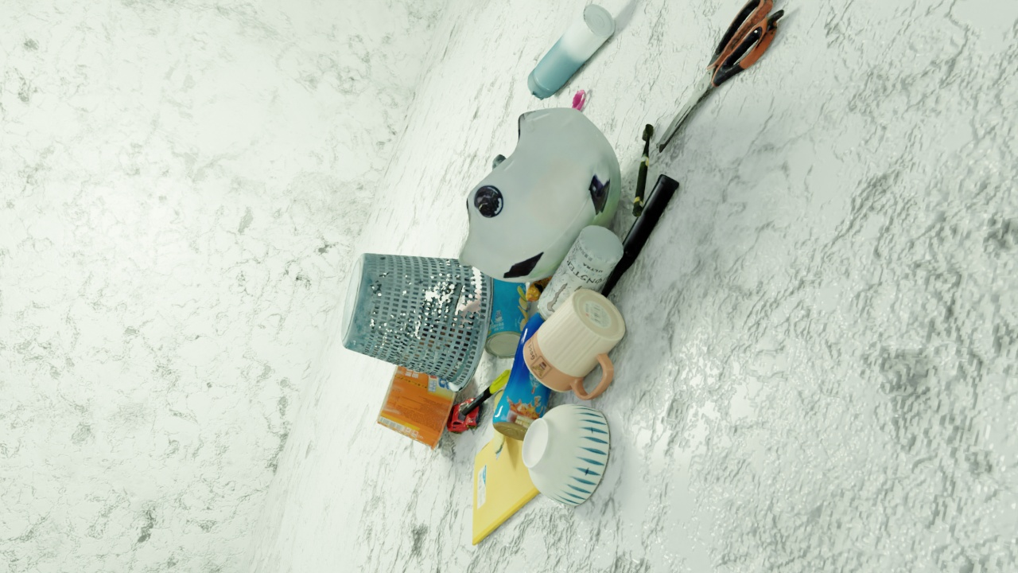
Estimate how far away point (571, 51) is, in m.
1.282
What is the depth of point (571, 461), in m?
0.812
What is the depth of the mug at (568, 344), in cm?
88.1
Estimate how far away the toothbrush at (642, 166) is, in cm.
92.7
